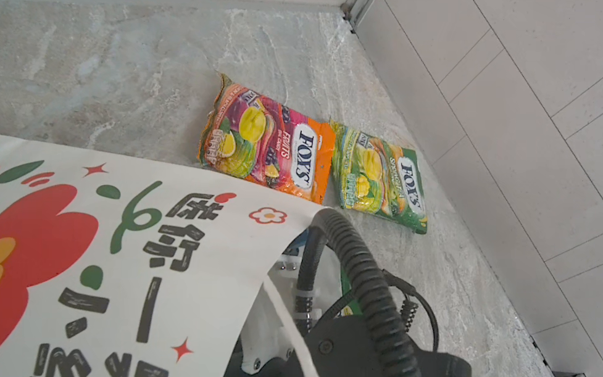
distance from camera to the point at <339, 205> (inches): 22.5
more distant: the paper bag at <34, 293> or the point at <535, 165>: point at <535, 165>
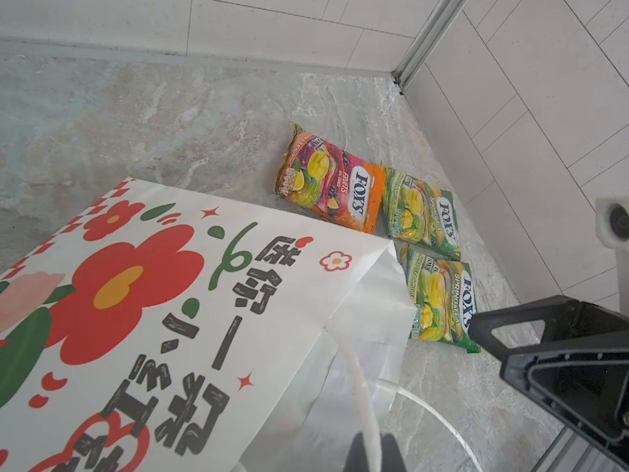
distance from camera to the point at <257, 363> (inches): 6.6
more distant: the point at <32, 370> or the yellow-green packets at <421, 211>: yellow-green packets at <421, 211>
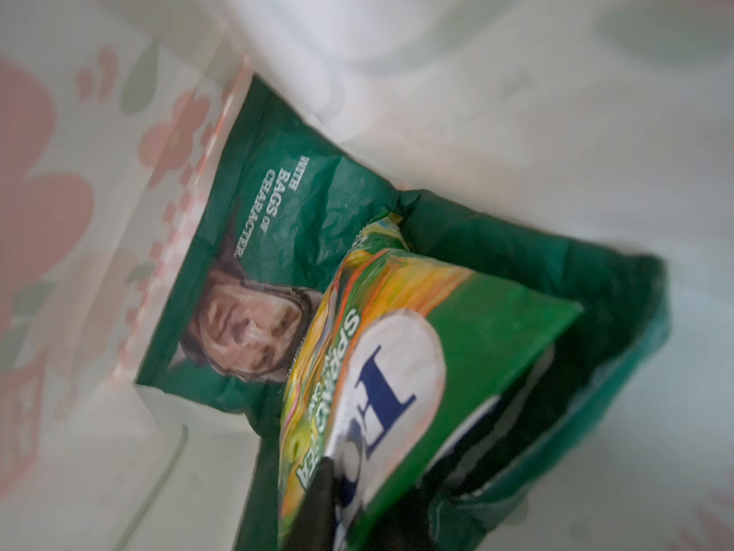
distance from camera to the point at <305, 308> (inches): 7.1
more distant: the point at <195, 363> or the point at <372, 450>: point at <195, 363>
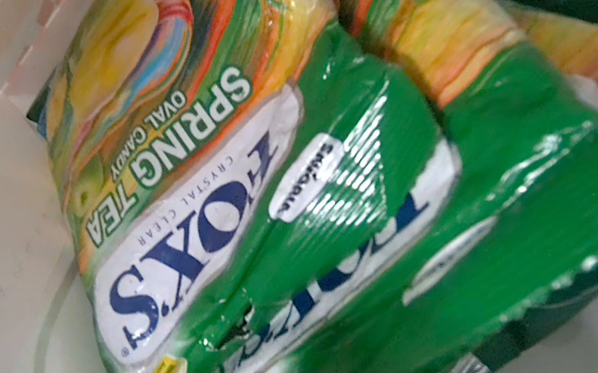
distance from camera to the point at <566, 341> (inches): 5.4
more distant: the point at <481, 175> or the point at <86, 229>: point at <86, 229>
